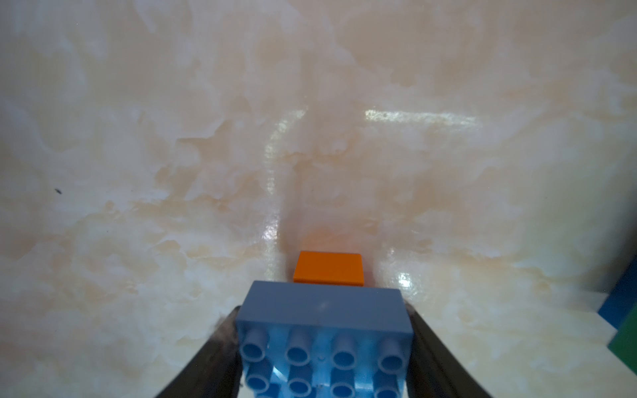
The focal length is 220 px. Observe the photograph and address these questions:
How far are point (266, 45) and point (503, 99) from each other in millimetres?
95

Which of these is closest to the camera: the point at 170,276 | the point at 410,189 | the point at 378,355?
the point at 378,355

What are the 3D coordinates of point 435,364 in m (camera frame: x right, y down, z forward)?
(0.037, 0.049, 0.069)

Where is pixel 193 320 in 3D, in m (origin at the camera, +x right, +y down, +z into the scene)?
(-0.077, 0.073, 0.140)

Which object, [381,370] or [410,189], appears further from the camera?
[410,189]

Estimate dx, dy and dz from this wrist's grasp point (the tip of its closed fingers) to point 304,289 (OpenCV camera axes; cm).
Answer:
(-0.5, -1.7, -0.9)

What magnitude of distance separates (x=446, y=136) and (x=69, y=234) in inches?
7.95

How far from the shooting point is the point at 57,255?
0.132 meters

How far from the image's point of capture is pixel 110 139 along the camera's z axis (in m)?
0.106

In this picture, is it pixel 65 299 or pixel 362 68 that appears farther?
pixel 65 299

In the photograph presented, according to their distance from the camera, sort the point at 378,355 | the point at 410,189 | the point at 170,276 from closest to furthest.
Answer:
the point at 378,355, the point at 410,189, the point at 170,276

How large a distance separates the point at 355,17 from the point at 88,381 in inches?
11.14

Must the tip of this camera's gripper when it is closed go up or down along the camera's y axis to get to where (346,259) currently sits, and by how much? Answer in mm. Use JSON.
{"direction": "up", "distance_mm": 21}

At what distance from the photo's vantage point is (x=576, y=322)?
0.117m

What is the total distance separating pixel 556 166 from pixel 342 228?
0.093 meters

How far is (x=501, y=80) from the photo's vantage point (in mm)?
85

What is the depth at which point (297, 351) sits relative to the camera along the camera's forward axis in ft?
0.246

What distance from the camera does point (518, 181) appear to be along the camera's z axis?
9.7 centimetres

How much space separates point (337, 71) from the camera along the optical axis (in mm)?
89

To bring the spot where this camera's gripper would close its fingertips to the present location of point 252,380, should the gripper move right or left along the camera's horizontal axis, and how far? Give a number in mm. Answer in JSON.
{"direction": "left", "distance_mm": 24}

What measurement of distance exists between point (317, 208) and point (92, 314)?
0.165 meters

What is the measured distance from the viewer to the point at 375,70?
0.088 metres

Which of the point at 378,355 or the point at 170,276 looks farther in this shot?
the point at 170,276

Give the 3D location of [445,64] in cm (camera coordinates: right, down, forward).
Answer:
(4.9, -4.7, 8.5)

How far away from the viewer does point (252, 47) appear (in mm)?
89

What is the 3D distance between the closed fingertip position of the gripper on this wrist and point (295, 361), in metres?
0.024

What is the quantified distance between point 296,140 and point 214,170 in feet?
0.140
